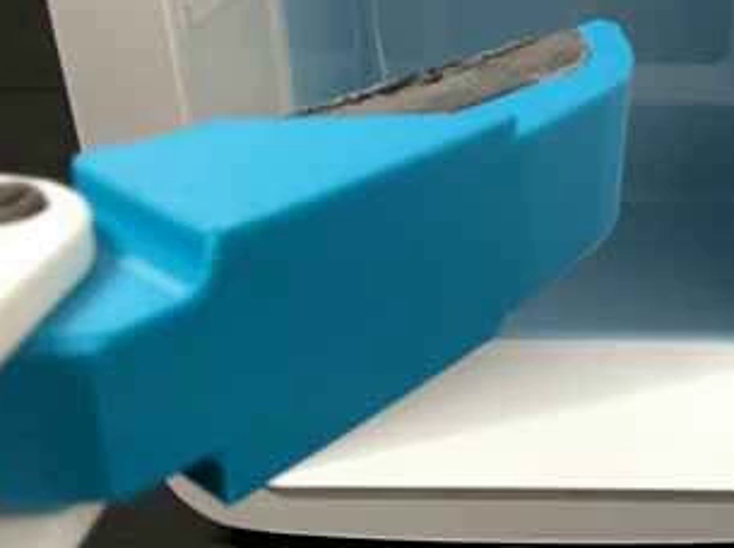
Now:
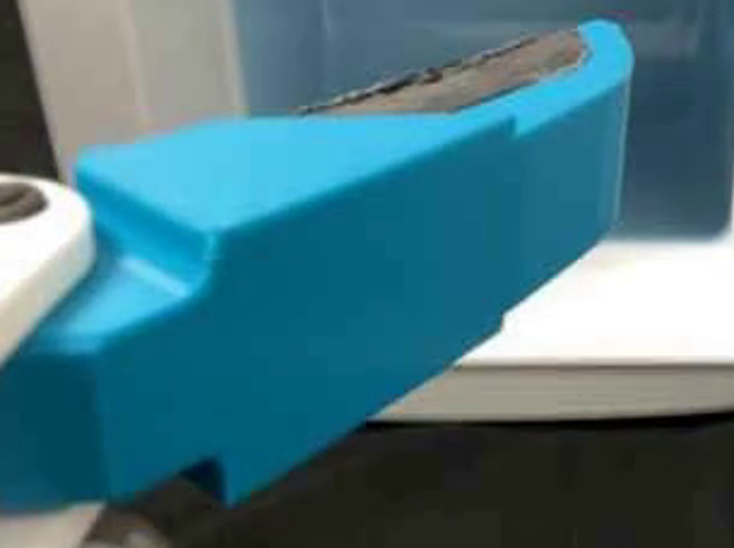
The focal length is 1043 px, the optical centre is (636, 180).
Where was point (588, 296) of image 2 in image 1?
[663, 405]
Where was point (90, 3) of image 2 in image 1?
[136, 125]
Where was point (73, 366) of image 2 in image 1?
on the gripper
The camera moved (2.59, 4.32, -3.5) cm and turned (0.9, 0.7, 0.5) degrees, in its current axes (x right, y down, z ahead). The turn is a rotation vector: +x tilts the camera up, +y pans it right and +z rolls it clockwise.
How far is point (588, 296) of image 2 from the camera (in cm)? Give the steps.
Match in image 1: (663, 405)
Lens distortion: small
Corrected for the turn = (663, 405) rotated by (-0.9, -0.7, -0.5) degrees = (652, 422)
Disparity in y = 422 − 296 = 126 px
Pixels from centre = 422 − 180 = 242 px
Depth = (focal length × move down − pixels from centre × move ahead) ÷ disparity = (1043 × 4.32 − 242 × (-3.5)) ÷ 126 = (4505.76 − (-847)) ÷ 126 = 5352.76 ÷ 126 = 42.5 cm
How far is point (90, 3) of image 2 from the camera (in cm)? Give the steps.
Match in image 1: (136, 125)
Lens distortion: small
Corrected for the turn = (136, 125) rotated by (-0.9, -0.7, -0.5) degrees = (120, 146)
Disparity in y = 146 − 3 = 143 px
Pixels from centre = 146 − 180 = -34 px
Depth = (focal length × move down − pixels from centre × move ahead) ÷ disparity = (1043 × 4.32 − (-34) × (-3.5)) ÷ 143 = (4505.76 − 119) ÷ 143 = 4386.76 ÷ 143 = 30.7 cm
